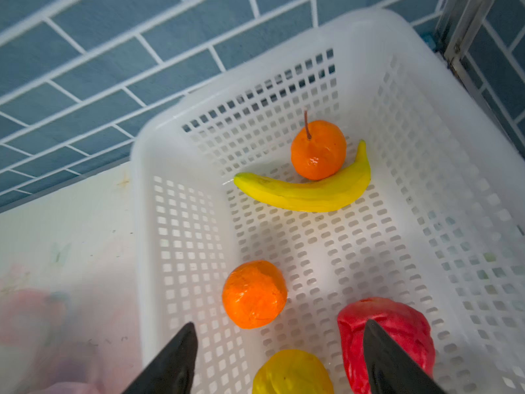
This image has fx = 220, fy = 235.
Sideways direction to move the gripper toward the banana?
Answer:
Right.
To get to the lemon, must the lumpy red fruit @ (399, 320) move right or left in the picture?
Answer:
Left.
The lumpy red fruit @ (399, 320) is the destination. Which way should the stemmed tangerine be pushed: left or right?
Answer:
Right.
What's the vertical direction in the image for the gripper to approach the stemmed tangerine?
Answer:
Up.
